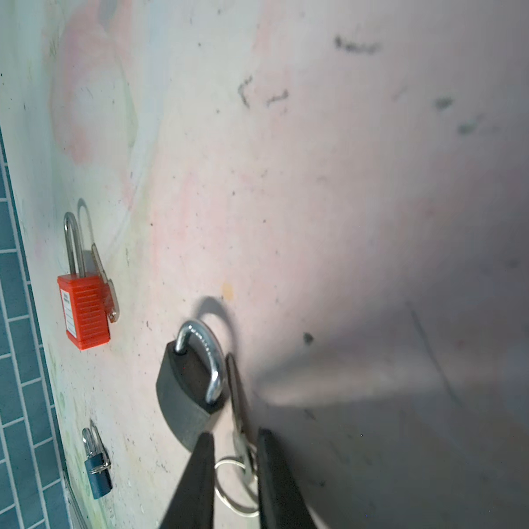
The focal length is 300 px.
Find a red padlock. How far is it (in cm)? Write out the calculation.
Position in the image: (88, 294)
Edges: (73, 213), (96, 345)
Apparent span = √((96 - 73)² + (345 - 213)²) = 134 px
Real span ≈ 8.9 cm
Distance = focal length × real span / apparent span = 300 × 8.9 / 134 = 19.9 cm
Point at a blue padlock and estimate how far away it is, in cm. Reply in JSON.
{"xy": [97, 463], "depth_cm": 28.9}
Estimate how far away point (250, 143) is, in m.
0.081
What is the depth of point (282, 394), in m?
0.087
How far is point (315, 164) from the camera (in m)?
0.067
